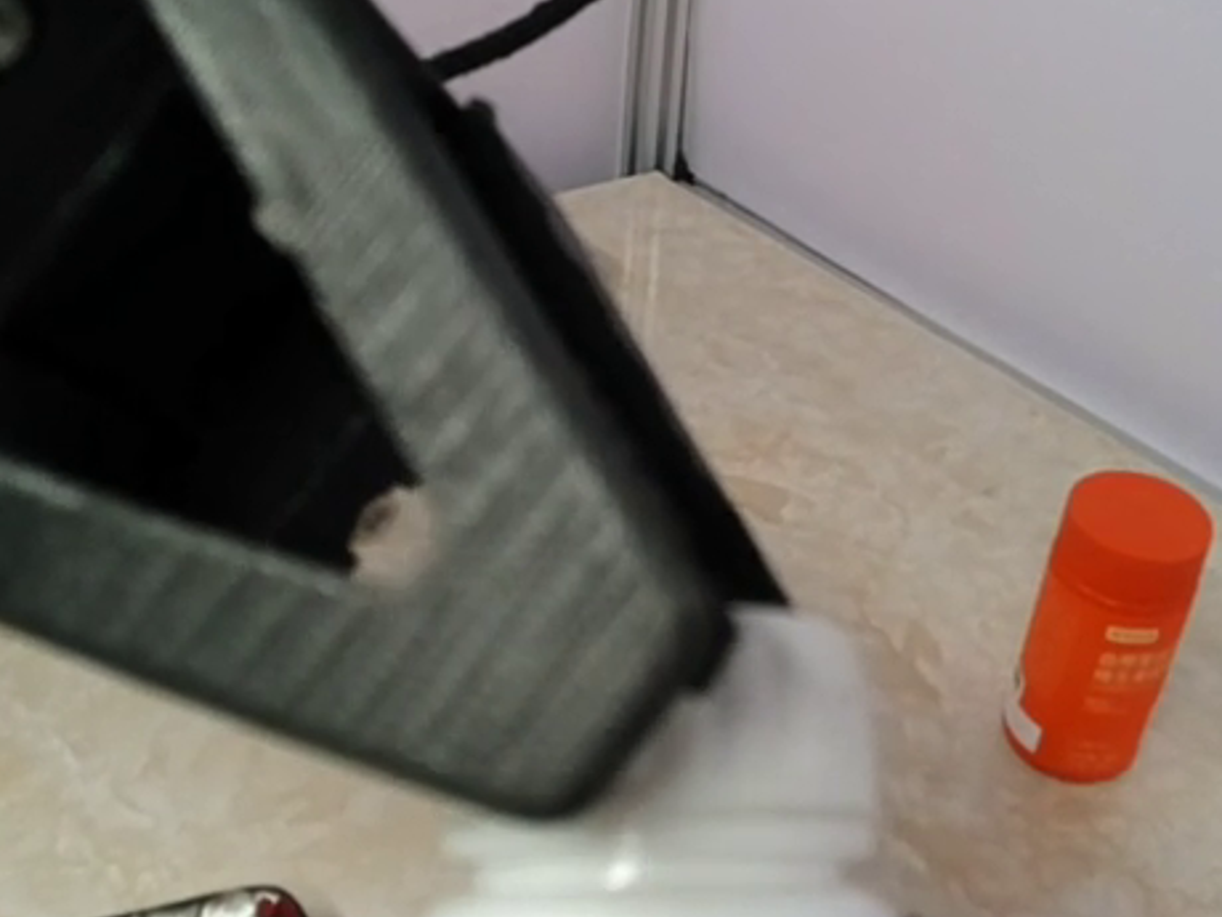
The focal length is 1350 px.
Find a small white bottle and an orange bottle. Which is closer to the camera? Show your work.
Small white bottle: pixel (729, 833), depth ~ 7.4 cm
Orange bottle: pixel (1130, 554), depth ~ 42.2 cm
Depths: 7.4 < 42.2
Closer: small white bottle
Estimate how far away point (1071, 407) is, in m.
0.734
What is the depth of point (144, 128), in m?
0.100
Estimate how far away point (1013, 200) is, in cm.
75.3
